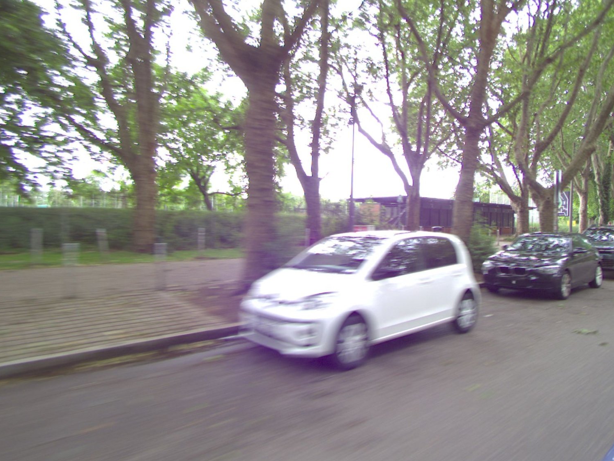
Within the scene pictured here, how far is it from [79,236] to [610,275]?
17.7 metres

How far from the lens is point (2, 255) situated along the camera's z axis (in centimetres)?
1163

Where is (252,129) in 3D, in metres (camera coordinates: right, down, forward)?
(-1.01, -1.81, 7.62)

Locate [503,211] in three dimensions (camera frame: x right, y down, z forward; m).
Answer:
(21.40, -1.93, 43.98)

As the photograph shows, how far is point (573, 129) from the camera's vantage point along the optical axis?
141 feet

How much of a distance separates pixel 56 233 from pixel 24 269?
435cm

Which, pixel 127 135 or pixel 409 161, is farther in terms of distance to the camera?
pixel 409 161

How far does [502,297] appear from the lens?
8.88m

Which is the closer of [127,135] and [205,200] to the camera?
[127,135]

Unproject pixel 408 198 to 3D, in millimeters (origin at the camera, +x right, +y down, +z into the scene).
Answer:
(5677, -1691, 22506)

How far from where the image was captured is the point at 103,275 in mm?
9479

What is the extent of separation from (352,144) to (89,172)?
15.4 m

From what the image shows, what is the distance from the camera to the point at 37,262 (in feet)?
34.3

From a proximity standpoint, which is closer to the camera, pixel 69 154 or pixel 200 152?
pixel 200 152

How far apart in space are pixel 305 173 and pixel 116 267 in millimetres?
9544

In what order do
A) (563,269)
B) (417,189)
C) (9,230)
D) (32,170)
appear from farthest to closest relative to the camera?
(32,170), (417,189), (9,230), (563,269)

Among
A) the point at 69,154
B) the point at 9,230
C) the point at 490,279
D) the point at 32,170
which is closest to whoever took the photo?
the point at 490,279

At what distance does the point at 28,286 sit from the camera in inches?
313

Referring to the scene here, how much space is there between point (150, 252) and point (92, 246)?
7.19 feet

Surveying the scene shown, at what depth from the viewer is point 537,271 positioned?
864 cm

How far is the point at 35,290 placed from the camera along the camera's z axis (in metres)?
7.66

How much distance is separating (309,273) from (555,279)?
634cm

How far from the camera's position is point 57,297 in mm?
7077
